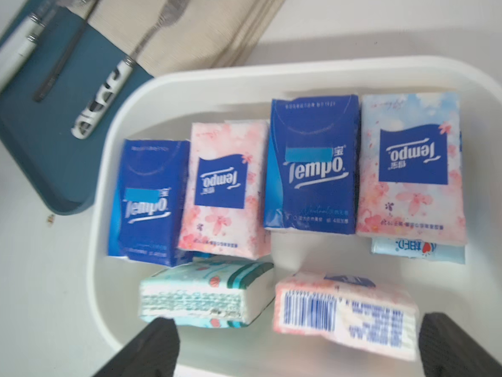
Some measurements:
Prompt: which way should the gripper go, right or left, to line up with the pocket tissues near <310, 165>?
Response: right

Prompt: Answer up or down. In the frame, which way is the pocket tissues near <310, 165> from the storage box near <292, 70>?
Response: down

